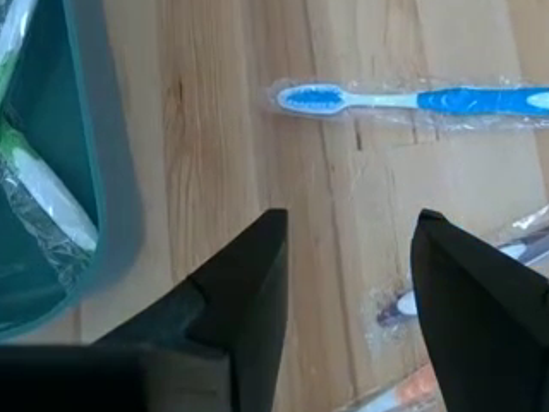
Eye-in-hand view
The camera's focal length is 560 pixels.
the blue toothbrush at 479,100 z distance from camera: 0.259 m
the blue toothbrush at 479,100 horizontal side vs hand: Right
